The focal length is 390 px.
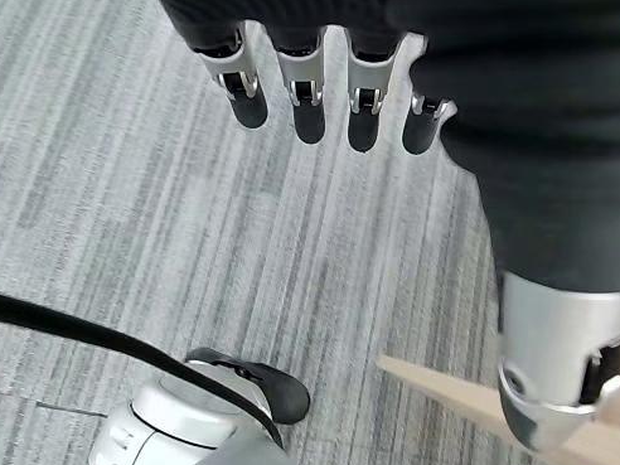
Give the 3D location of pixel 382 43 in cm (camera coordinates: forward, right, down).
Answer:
(13.2, 2.4, -6.3)

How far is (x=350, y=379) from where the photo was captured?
0.580 meters

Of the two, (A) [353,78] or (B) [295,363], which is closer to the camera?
(A) [353,78]

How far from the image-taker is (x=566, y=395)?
0.229ft

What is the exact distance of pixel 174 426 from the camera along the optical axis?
0.800 feet

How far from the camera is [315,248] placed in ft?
2.020

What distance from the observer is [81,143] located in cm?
61.4

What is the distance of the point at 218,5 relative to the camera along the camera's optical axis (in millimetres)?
83

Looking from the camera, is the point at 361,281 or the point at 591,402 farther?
the point at 361,281

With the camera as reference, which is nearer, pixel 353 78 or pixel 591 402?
pixel 591 402

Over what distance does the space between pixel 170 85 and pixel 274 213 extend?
0.861 ft

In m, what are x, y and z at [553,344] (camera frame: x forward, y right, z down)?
(0.064, 0.041, 0.019)

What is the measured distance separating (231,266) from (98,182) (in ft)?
0.750

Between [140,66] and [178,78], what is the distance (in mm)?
60

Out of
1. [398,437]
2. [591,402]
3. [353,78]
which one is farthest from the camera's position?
[398,437]

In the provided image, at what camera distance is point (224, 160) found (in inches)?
24.81

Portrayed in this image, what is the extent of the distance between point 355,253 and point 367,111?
1.470ft

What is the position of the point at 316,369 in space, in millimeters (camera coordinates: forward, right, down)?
(578, 9, 202)

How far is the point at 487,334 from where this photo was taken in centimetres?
62.0

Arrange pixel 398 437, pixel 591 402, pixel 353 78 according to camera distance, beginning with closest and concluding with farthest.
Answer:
pixel 591 402
pixel 353 78
pixel 398 437

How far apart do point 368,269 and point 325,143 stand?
0.220 metres

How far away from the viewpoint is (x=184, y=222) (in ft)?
1.982

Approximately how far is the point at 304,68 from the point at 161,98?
558mm
